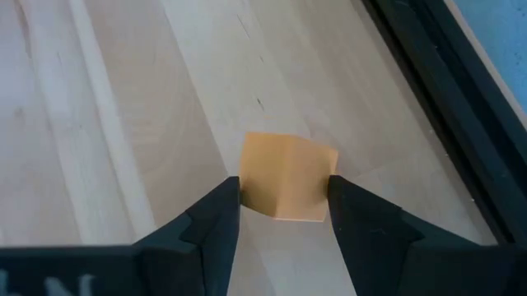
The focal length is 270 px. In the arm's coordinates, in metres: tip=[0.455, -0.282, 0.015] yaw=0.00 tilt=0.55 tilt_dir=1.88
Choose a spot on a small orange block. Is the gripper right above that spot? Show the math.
Small orange block: pixel (286, 178)
Where the gripper would land: (287, 193)
Error right in the picture ~ 0.001 m
Error up in the picture ~ 0.005 m
Picture right, in the arm's axes = (cos(yaw), sin(yaw)) = (cos(0.00), sin(0.00)) = (1.000, 0.000)
Picture up, in the arm's axes = (-sin(yaw), cos(yaw)) = (0.000, 1.000)
Move = error right * picture right + error up * picture up = 0.001 * (1.000, 0.000) + 0.005 * (0.000, 1.000) = (0.001, 0.005) m
New position = tip + move = (0.455, -0.282) + (0.001, 0.005) = (0.456, -0.277) m
Length of the move = sqrt(0.001**2 + 0.005**2) = 0.005 m
Lined up (within 0.02 m)? 0.005 < 0.02, so yes
